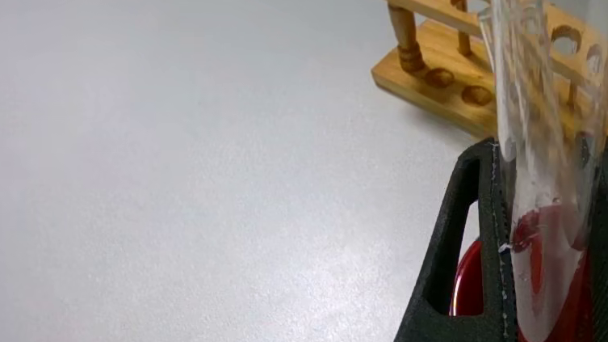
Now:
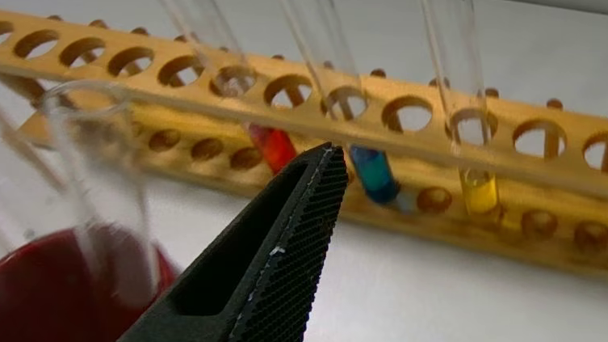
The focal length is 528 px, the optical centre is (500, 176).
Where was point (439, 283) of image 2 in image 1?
out of view
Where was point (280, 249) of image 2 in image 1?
on the gripper
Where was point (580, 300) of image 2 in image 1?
out of view
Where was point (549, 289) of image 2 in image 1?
out of view
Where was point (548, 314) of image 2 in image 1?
out of view
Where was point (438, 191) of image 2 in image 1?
out of view
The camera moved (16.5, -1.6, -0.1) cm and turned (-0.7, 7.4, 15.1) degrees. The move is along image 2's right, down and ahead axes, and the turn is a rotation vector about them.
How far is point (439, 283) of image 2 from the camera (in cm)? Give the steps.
Same point in image 1: out of view, so can't triangulate
Depth ~ 27.7 cm
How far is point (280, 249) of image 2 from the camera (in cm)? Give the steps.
Same point in image 1: it moves with the camera, so can't triangulate
Depth ~ 9.0 cm
